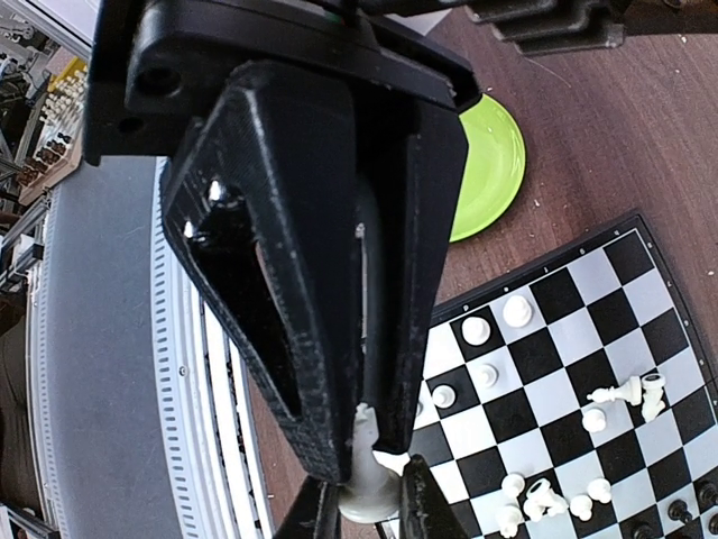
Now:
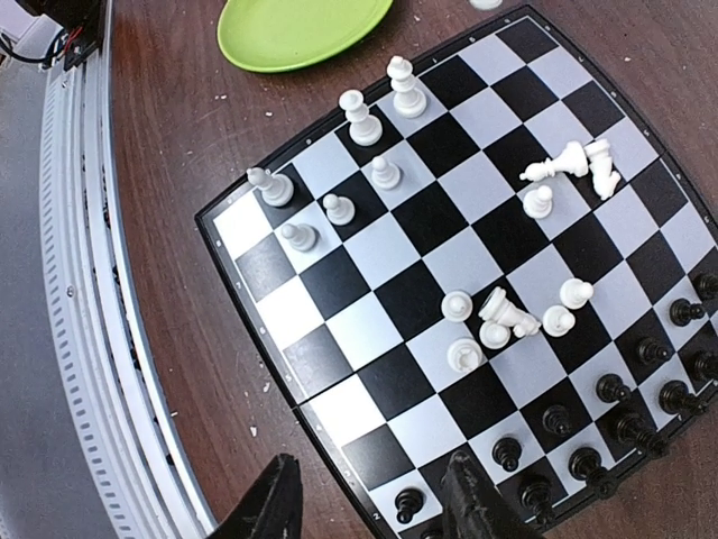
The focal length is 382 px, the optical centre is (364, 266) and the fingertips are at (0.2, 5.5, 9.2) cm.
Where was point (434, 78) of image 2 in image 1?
[542, 288]
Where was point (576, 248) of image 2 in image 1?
[612, 455]
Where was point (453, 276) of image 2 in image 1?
[516, 462]
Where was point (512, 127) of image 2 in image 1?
[593, 349]
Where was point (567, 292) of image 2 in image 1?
[593, 487]
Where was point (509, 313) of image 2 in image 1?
[548, 498]
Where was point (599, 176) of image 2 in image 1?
[648, 404]
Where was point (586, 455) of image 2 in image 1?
out of view
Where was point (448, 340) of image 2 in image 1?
[500, 504]
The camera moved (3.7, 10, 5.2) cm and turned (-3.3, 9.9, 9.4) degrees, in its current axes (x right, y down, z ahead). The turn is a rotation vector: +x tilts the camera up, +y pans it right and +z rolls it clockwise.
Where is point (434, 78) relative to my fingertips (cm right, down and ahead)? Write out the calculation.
Match in image 1: (542, 288)
Lens distortion: too large to triangulate
Depth ≈ 21.3 cm
Right of the camera ≈ 4.3 cm
Down from the camera ≈ -11.6 cm
Offset = (right, down, depth) - fingertips = (4.3, -11.6, 21.3) - (0.2, 5.5, 9.2) = (4.1, -17.1, 12.1) cm
Between the fingers? no
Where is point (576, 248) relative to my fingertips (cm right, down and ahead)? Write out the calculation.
Match in image 1: (612, 455)
Lens distortion: too large to triangulate
Depth ≈ 18.2 cm
Right of the camera ≈ 11.3 cm
Down from the camera ≈ -1.0 cm
Offset = (right, down, depth) - fingertips = (11.3, -1.0, 18.2) - (0.2, 5.5, 9.2) = (11.1, -6.5, 9.0) cm
Between the fingers? no
